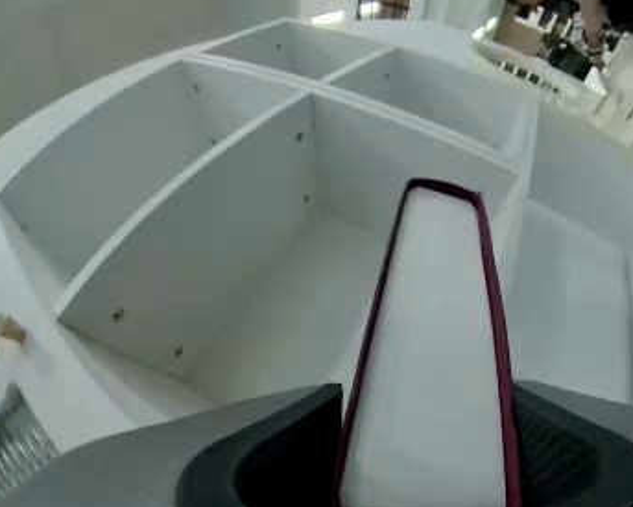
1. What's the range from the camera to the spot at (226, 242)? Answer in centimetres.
38 cm
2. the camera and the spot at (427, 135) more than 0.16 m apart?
Yep
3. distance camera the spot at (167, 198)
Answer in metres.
0.28 m
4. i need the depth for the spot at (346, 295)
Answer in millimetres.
461 mm
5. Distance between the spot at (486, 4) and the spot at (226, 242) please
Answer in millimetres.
5202 mm
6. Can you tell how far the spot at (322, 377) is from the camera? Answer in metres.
0.40 m
